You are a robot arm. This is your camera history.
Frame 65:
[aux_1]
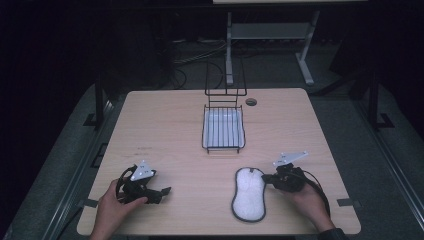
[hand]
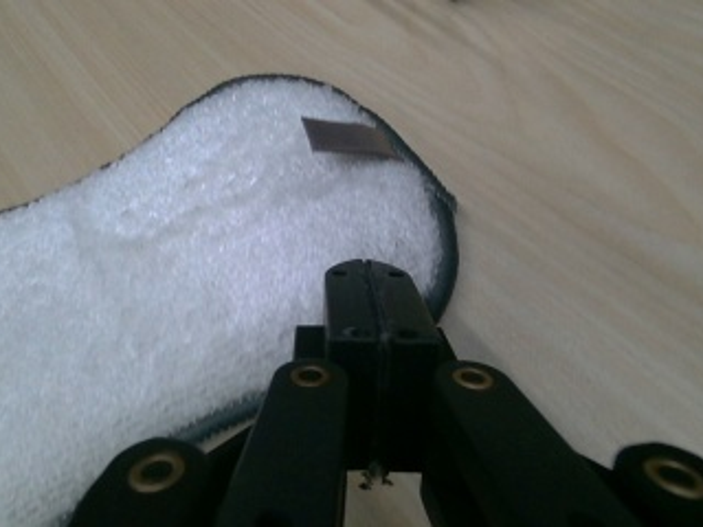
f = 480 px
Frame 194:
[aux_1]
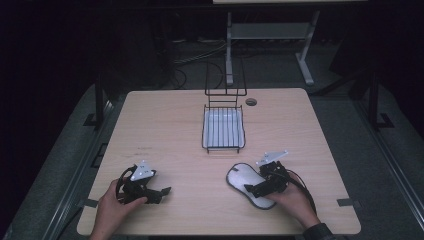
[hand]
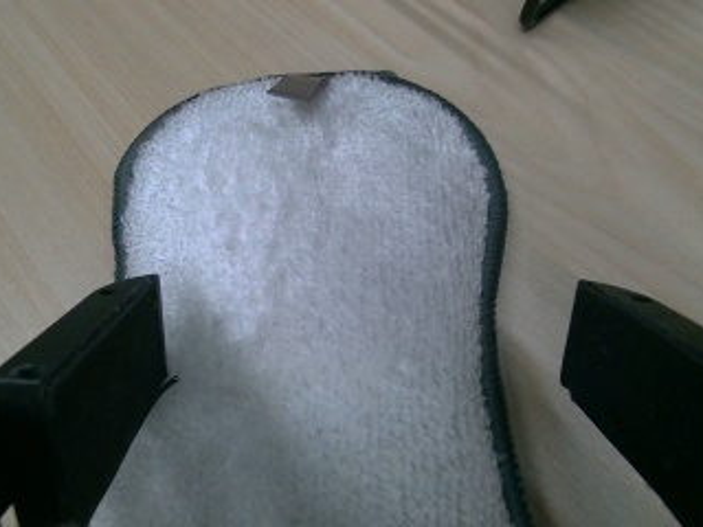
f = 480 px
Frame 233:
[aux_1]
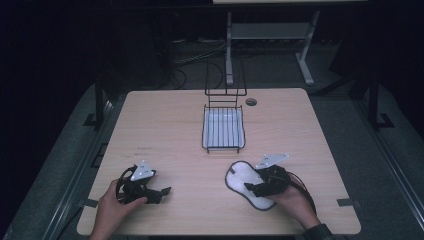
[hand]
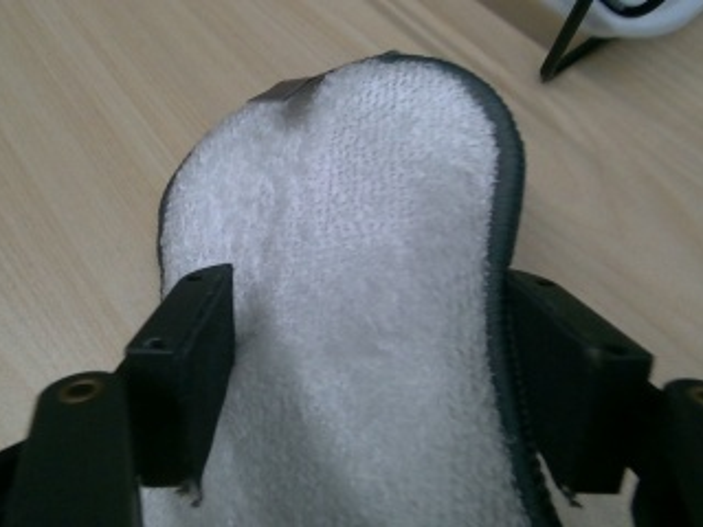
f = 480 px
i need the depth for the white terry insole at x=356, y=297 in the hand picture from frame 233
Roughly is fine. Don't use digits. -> nine centimetres
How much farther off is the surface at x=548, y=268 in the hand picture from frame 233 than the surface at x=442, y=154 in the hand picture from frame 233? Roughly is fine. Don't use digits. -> four centimetres
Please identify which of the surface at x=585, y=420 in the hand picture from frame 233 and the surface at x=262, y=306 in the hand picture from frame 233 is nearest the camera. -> the surface at x=585, y=420 in the hand picture from frame 233
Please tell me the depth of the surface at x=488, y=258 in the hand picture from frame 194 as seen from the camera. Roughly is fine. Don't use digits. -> twelve centimetres
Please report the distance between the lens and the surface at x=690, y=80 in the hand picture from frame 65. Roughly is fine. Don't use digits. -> fifteen centimetres
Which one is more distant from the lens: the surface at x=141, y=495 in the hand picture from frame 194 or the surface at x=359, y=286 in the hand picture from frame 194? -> the surface at x=359, y=286 in the hand picture from frame 194
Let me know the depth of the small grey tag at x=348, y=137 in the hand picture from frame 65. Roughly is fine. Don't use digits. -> fifteen centimetres
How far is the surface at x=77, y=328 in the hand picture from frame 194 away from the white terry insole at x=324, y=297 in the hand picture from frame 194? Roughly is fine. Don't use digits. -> six centimetres
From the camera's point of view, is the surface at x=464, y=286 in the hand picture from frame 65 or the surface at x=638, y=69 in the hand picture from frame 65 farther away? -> the surface at x=638, y=69 in the hand picture from frame 65
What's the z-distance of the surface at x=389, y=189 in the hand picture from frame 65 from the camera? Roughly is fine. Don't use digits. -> fourteen centimetres
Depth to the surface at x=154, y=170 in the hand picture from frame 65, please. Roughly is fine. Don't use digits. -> fourteen centimetres
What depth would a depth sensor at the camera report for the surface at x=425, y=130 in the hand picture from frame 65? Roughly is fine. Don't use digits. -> fifteen centimetres
